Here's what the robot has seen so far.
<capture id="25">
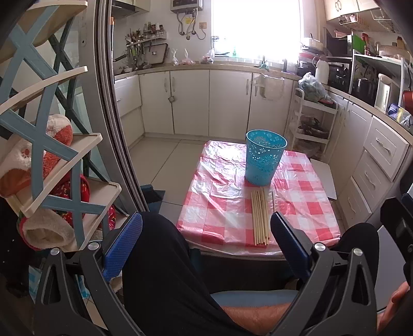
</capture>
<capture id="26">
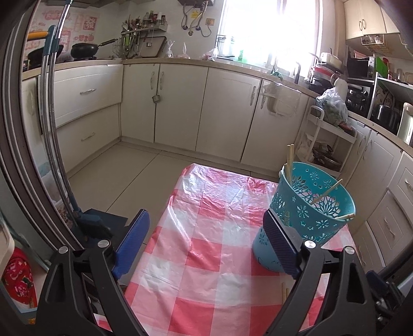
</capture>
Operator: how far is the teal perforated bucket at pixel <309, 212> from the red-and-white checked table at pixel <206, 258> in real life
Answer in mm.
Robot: around 174 mm
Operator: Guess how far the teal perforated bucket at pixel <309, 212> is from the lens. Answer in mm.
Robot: around 140 mm
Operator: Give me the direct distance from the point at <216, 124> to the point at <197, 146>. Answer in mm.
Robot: around 240 mm
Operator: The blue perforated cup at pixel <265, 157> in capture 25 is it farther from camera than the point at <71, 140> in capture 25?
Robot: yes
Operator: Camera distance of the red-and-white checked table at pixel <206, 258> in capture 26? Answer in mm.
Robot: around 230 mm
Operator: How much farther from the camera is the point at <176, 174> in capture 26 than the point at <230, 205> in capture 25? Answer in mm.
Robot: 665 mm
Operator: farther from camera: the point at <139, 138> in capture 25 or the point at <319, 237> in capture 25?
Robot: the point at <139, 138> in capture 25
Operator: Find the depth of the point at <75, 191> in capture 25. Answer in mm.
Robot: around 242 mm
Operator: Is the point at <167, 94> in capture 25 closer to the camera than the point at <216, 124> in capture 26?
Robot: no
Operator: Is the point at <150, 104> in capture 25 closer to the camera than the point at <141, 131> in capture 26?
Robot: no
